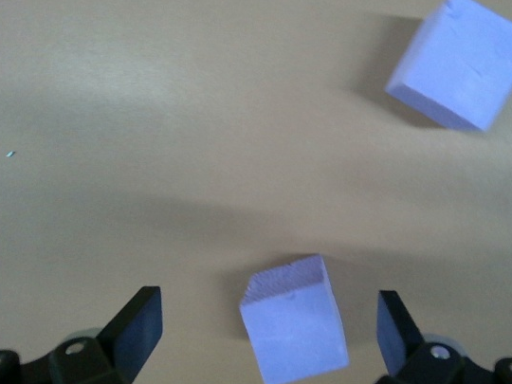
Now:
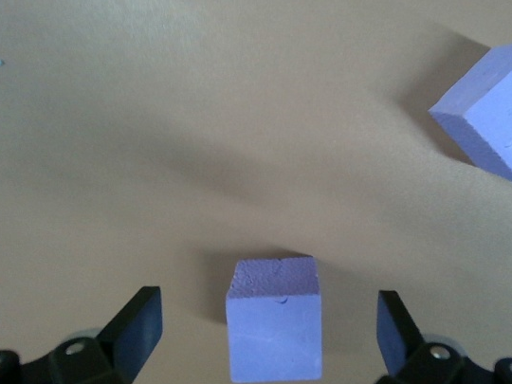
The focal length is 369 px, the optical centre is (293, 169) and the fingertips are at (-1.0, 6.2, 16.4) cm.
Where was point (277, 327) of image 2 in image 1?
[293, 323]
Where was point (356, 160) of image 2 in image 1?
[333, 154]
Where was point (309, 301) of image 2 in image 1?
[316, 291]
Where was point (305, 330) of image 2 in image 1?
[320, 320]
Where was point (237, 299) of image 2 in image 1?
[249, 305]
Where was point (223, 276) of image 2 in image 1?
[240, 292]
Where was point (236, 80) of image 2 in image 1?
[207, 112]
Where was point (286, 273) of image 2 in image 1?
[294, 273]
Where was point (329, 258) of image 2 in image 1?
[336, 251]
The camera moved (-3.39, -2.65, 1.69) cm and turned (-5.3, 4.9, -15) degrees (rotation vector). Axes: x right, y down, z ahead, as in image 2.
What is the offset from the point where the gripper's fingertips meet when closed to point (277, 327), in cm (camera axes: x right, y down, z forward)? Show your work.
Match in image 1: (293, 323)
Lens distortion: small
With the camera's turn undone = (293, 323) rotated by (5.3, -4.9, 15) degrees = (228, 277)
Parallax in y = 277 - 327 = -50 px
Pixels from centre = 277 - 169 = 108 px
Depth = (focal length · move down - pixels from centre · move ahead) / parallax = (369 · (-2.65) - 108 · 1.69) / (-50) = (-977.85 - 182.52) / (-50) = -1160.37 / (-50) = 23.2 cm
Right of the camera ≈ -1.0 cm
Down from the camera ≈ 10.1 cm
Offset = (right, down, depth) - fingertips = (-1.0, 10.1, 23.2) - (-1.0, 6.2, 16.4) = (0.0, 3.9, 6.8) cm
Is that point where the fingertips would close? no
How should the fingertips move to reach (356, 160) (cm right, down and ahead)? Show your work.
Match in image 1: (333, 154)
Lens distortion: small
With the camera's turn undone = (333, 154) rotated by (5.3, -4.9, 15) degrees = (309, 127)
Parallax in x = 309 - 356 = -47 px
Pixels from centre = 309 - 293 = 16 px
Depth = (focal length · move right - pixels from centre · move ahead) / parallax = (369 · (-3.39) - 16 · 1.69) / (-47) = (-1250.91 - 27.04) / (-47) = -1277.95 / (-47) = 27.2 cm
Right of the camera = (x - centre x) · depth / focal length = (356 - 293) · 27.2 / 369 = 4.6 cm
Down from the camera = (y - centre y) · depth / focal length = (160 - 169) · 27.2 / 369 = -0.7 cm
Offset = (right, down, depth) - fingertips = (4.6, -0.7, 27.2) - (-1.0, 6.2, 16.4) = (5.6, -6.9, 10.8) cm
Is that point where the fingertips would close? no
